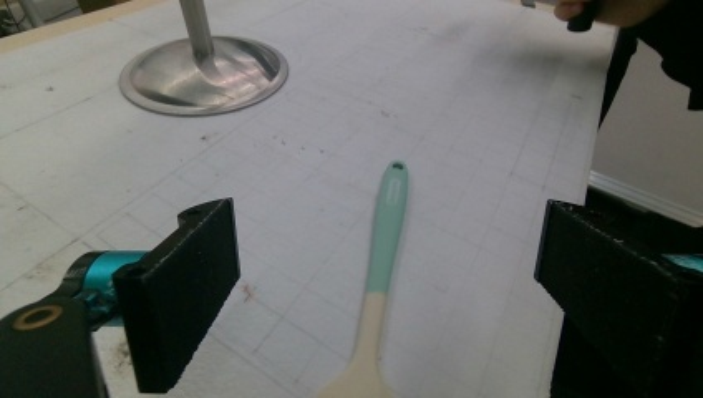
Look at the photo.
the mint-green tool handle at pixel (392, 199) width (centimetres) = 1.7
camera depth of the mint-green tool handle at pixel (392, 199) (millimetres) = 235
